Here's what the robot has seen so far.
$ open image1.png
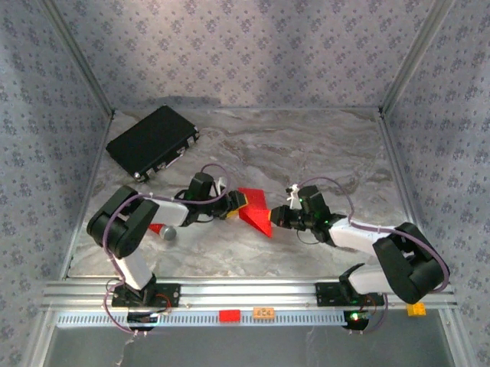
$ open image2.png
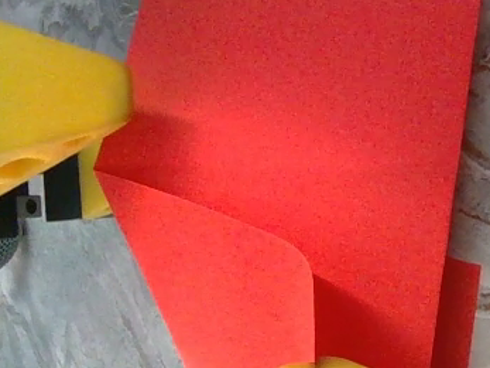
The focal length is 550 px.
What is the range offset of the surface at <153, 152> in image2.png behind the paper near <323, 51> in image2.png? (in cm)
Approximately 3.8 cm

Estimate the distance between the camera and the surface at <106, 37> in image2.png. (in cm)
Approximately 29.1 cm

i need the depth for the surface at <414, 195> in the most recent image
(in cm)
Approximately 12.6 cm

